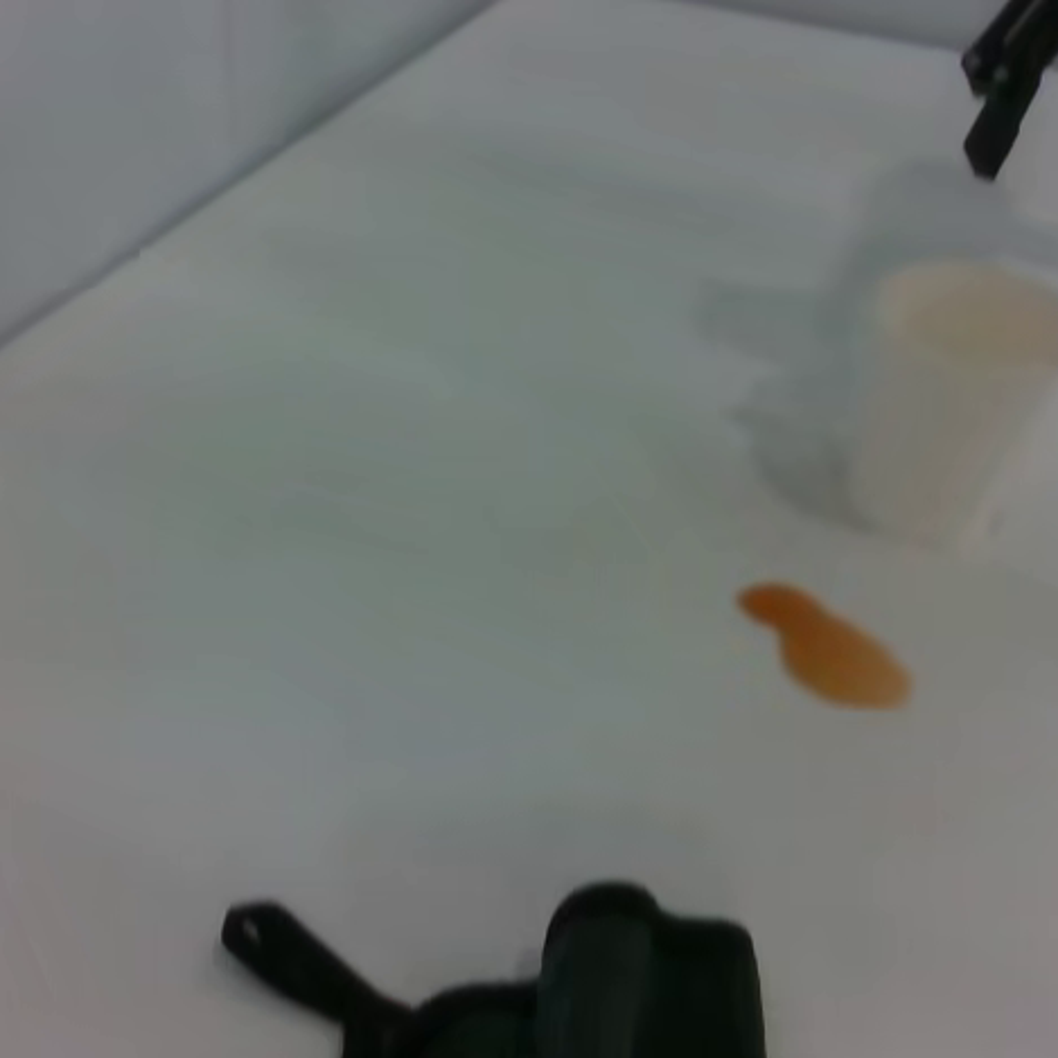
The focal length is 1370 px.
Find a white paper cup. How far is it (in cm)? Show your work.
Location: (973, 339)
Opposite edges: (867, 520), (1009, 271)
Size in pixels = sqrt((1009 - 867)^2 + (520 - 271)^2) = 287 px
True size ≈ 9.6 cm
Distance from the camera = focal length * true size / size in pixels = 1370 * 9.6 / 287 = 45.8 cm
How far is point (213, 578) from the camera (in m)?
0.46
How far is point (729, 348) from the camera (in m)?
0.59
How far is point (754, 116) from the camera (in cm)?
78.1
